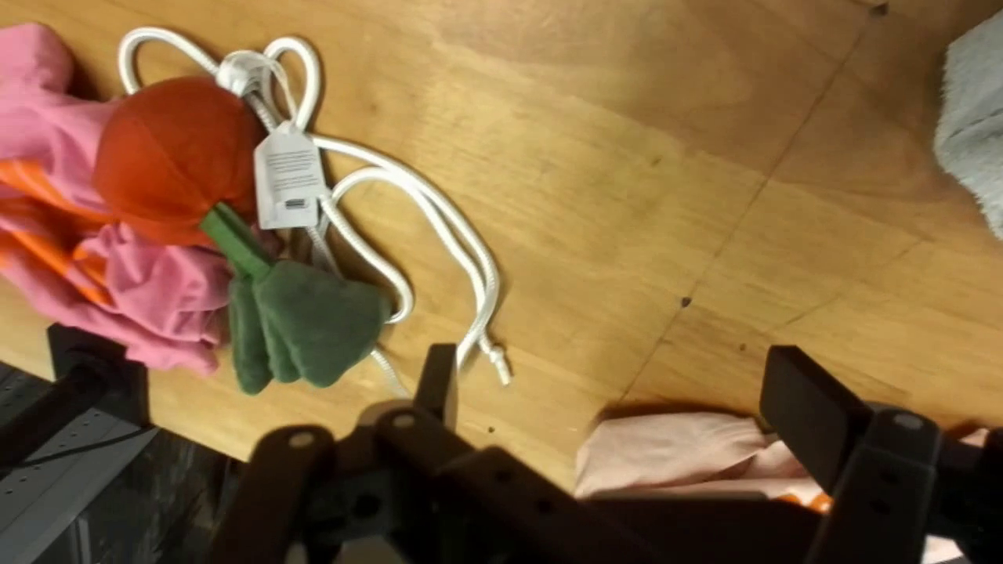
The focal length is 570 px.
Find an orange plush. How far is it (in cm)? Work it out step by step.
Pixel: (182, 135)
Opposite edges: (168, 243), (188, 77)
Apparent size = √((188 - 168)² + (243 - 77)²) = 167 px
Actual size ≈ 8.0 cm
Depth = focal length × actual size / apparent size = 570 × 8.0 / 167 = 27.3 cm
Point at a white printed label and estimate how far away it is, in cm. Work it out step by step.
Pixel: (291, 185)
Opposite edges: (286, 121), (294, 227)
Apparent size = √((294 - 286)² + (227 - 121)²) = 106 px
Actual size ≈ 5.4 cm
Depth = focal length × actual size / apparent size = 570 × 5.4 / 106 = 29.0 cm
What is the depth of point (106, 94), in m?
0.323
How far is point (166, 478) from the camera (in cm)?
133.1
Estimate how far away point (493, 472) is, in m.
0.092
